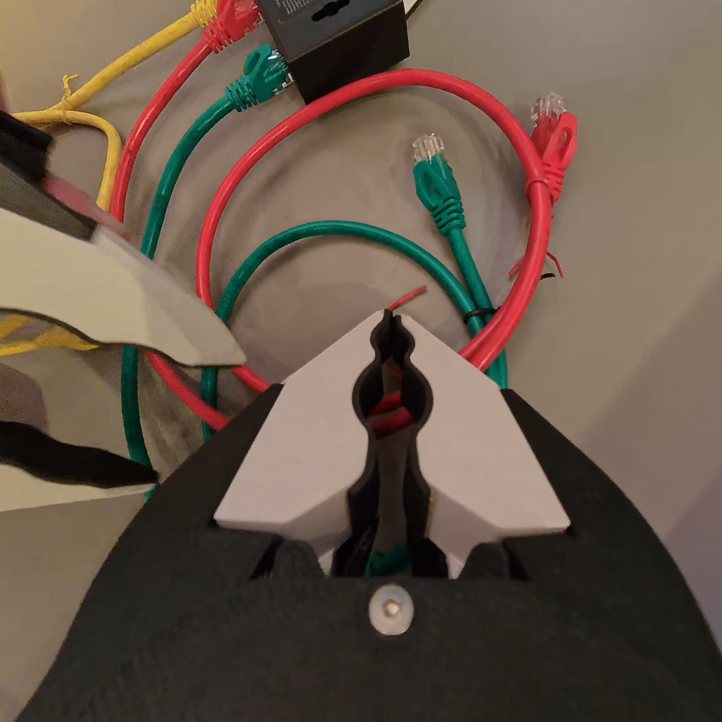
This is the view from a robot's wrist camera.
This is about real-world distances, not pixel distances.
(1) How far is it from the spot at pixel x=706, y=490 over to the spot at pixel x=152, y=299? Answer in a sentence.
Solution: The distance separating the spot at pixel x=706, y=490 and the spot at pixel x=152, y=299 is roughly 17 cm.
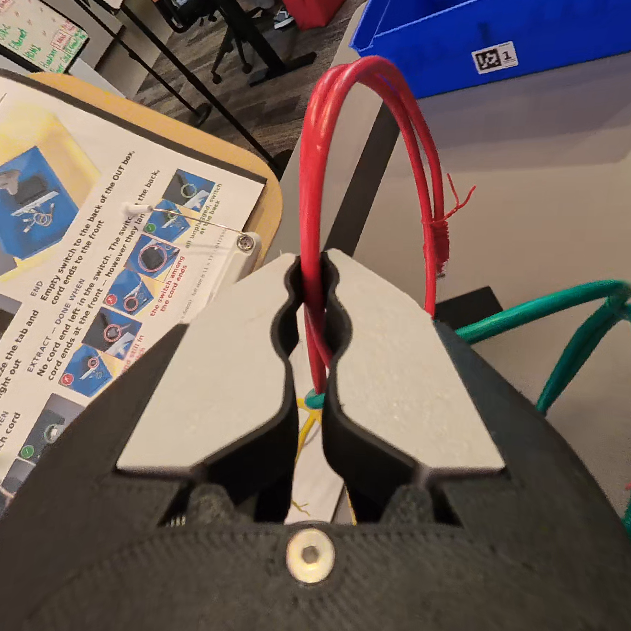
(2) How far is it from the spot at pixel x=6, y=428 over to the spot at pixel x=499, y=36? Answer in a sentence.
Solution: The distance separating the spot at pixel x=6, y=428 and the spot at pixel x=499, y=36 is roughly 52 cm.
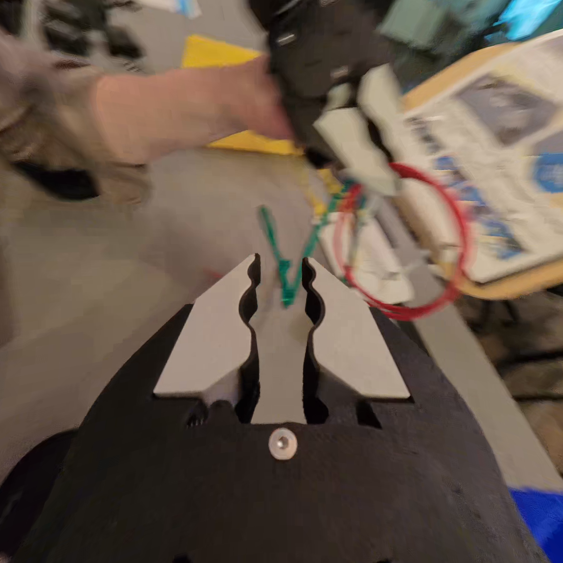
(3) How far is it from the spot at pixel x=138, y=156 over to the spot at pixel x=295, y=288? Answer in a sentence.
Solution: The distance separating the spot at pixel x=138, y=156 and the spot at pixel x=295, y=288 is roughly 28 cm.
